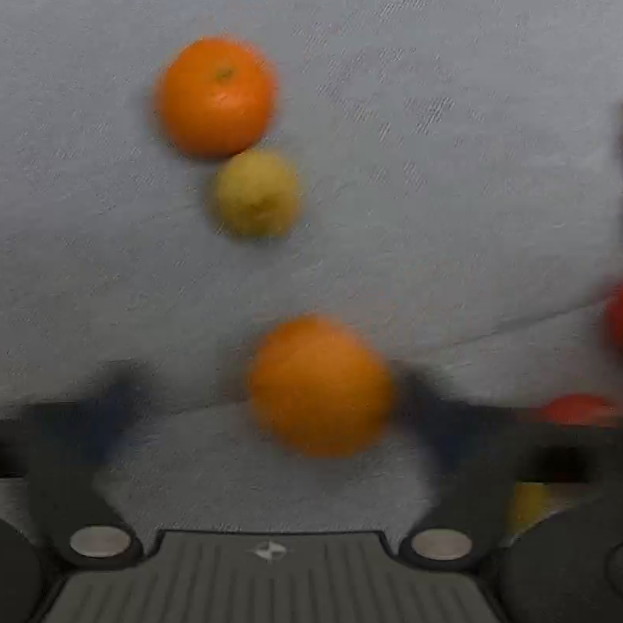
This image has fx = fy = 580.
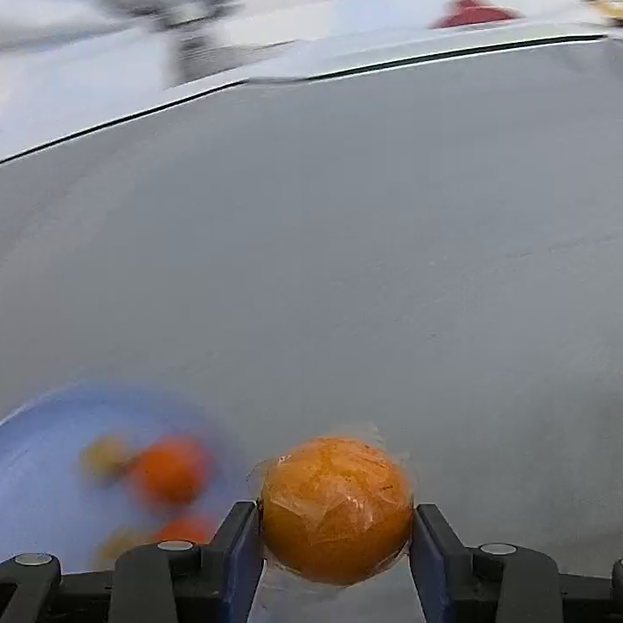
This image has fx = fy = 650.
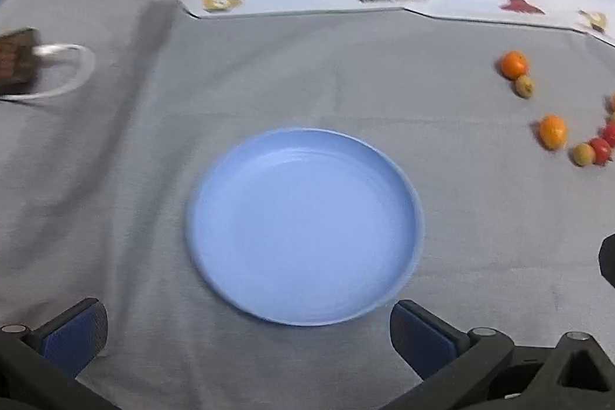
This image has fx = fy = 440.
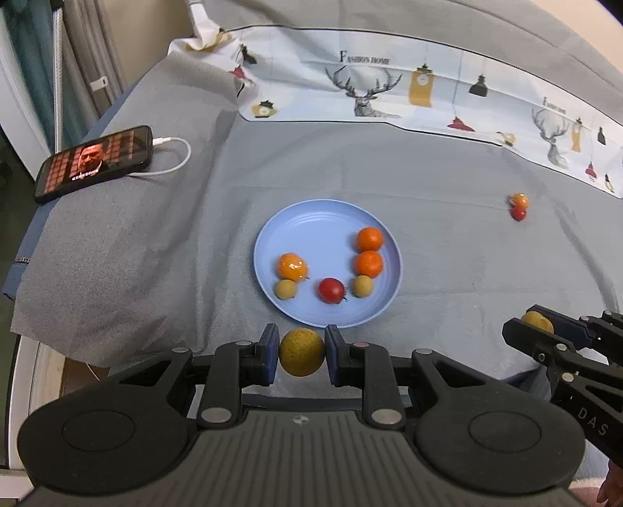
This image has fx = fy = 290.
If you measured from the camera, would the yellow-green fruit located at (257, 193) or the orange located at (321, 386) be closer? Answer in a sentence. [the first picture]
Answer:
For the yellow-green fruit located at (257, 193) versus the orange located at (321, 386), closer to the camera is the orange.
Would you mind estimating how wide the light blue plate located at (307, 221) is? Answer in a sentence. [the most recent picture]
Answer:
To fit around the light blue plate located at (307, 221), the fingers should spread 19.5 centimetres.
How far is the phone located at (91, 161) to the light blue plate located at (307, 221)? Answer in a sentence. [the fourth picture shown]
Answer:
The real-world distance between the phone located at (91, 161) and the light blue plate located at (307, 221) is approximately 30.1 centimetres.
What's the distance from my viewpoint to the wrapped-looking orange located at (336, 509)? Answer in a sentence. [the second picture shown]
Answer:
Measured from the camera, the wrapped-looking orange located at (336, 509) is 13.3 centimetres away.
